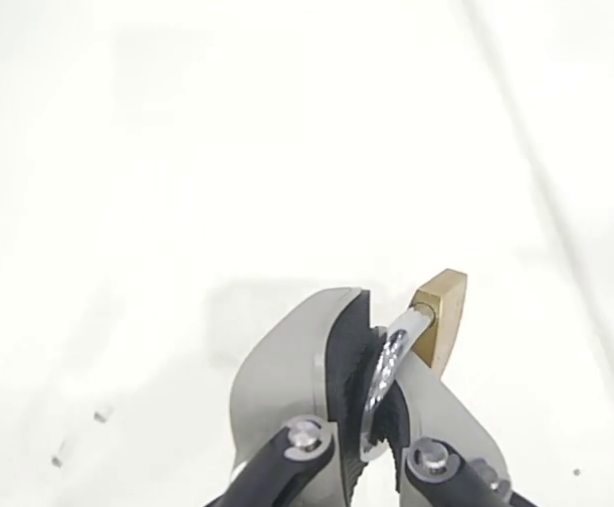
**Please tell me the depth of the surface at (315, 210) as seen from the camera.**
About 19.6 centimetres.

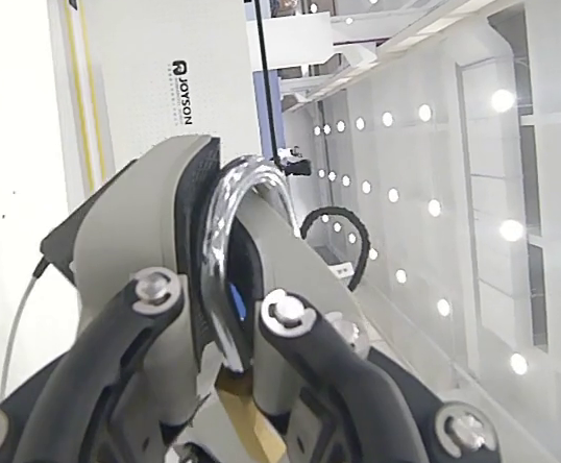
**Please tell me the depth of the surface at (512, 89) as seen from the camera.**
About 738.1 centimetres.

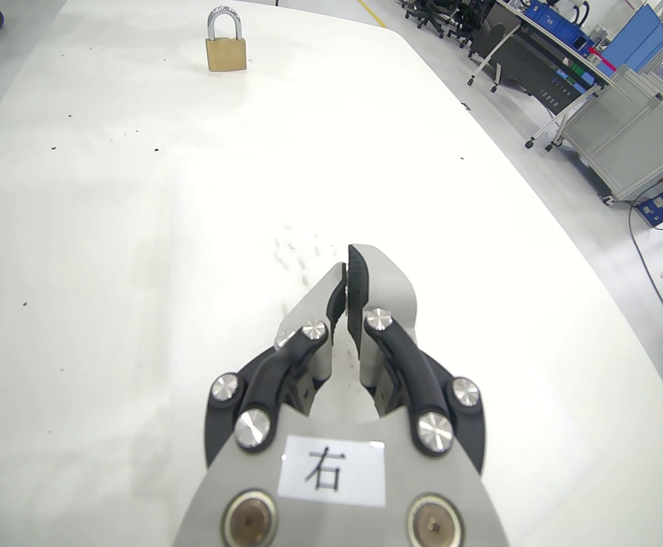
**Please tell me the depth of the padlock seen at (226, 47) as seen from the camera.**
About 27.3 centimetres.

